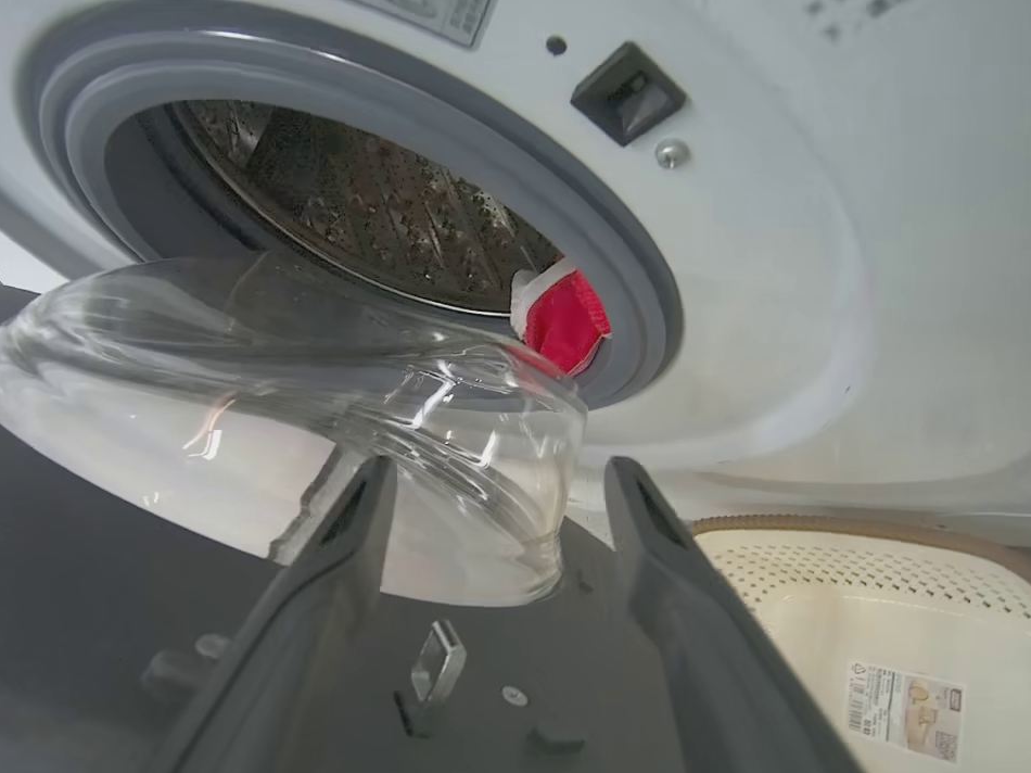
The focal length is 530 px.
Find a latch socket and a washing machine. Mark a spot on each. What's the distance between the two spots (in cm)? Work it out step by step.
Latch socket: pixel (626, 93), depth ≈ 14.4 cm
Washing machine: pixel (819, 267), depth ≈ 18.3 cm
Difference in the image plane ≈ 8.6 cm
Depth difference = 18.3 − 14.4 = 3.9 cm
Total distance = √(difference in the image plane² + depth difference²) = √(8.6² + 3.9²) = 9.4 cm
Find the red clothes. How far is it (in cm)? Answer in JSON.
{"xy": [565, 321], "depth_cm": 36.3}
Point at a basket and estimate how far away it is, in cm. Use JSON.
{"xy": [875, 605], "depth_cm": 44.5}
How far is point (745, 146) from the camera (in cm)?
14.7
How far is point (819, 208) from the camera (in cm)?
15.9
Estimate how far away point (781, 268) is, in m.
0.192
